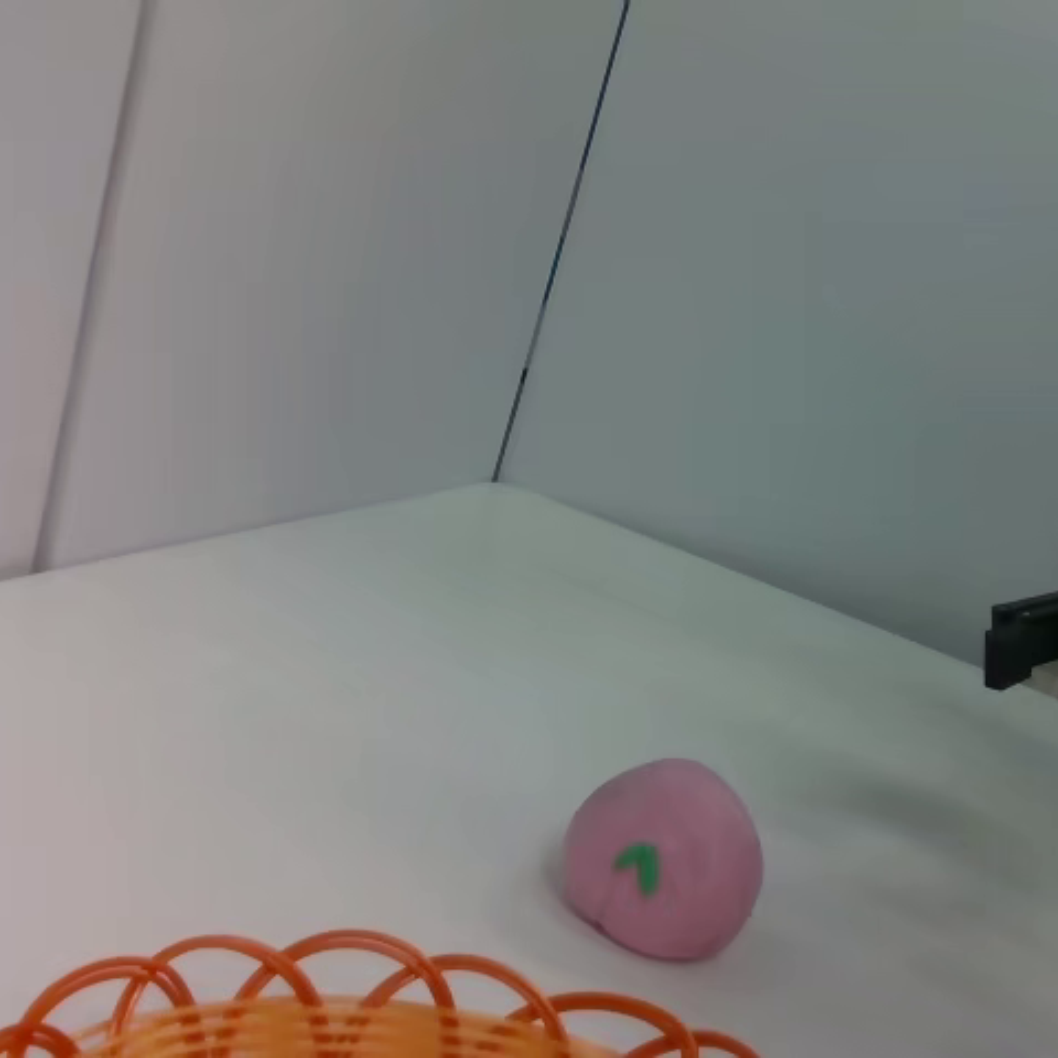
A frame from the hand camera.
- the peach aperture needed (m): 0.065
